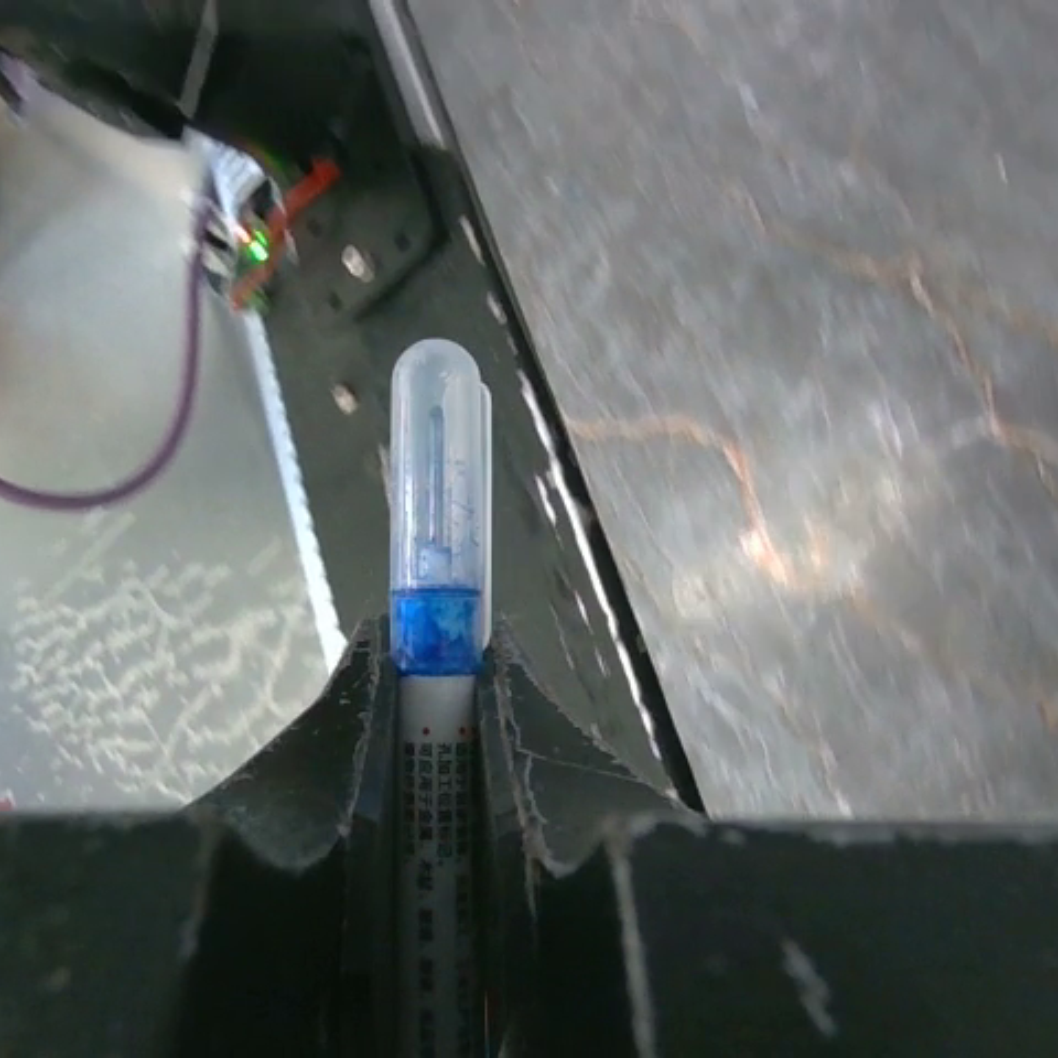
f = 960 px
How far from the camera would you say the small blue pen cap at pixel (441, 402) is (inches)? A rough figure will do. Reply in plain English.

The camera sees the small blue pen cap at pixel (441, 402) at a depth of 5 inches.

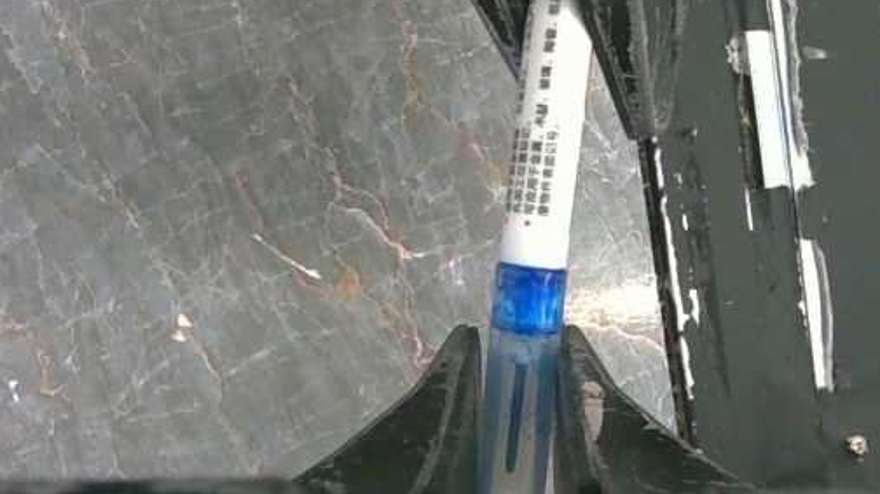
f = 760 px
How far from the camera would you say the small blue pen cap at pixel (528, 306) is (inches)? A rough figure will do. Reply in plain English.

The camera sees the small blue pen cap at pixel (528, 306) at a depth of 5 inches.

